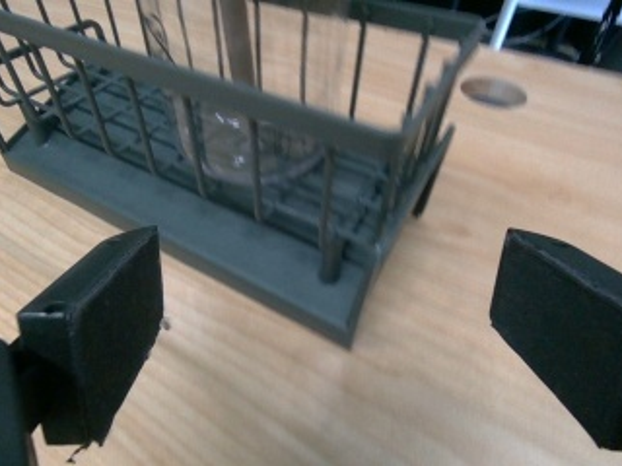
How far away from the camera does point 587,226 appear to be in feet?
0.78

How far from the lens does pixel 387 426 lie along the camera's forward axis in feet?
0.52

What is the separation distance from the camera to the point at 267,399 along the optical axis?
0.532ft

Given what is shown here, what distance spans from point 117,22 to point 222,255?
351 mm

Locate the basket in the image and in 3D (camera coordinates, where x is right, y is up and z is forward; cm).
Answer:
[263,255], at (-2.1, -1.0, 18.8)

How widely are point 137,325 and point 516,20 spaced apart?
7.044ft

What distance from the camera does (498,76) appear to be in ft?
1.18

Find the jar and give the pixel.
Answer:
(249, 136)

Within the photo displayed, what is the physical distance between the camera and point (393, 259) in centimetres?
21.4

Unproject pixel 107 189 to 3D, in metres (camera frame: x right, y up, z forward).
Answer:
(-0.107, 0.023, 0.215)

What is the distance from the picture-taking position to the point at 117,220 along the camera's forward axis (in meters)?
0.21

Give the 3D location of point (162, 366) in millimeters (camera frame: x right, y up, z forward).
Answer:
(-61, -54, 168)

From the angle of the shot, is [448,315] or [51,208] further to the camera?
[51,208]

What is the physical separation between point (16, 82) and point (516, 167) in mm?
289

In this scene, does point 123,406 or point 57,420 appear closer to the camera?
point 57,420

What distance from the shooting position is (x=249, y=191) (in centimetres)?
20.5

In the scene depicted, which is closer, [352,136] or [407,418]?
[352,136]

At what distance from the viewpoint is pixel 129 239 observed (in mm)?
85

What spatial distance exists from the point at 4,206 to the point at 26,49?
0.09 meters
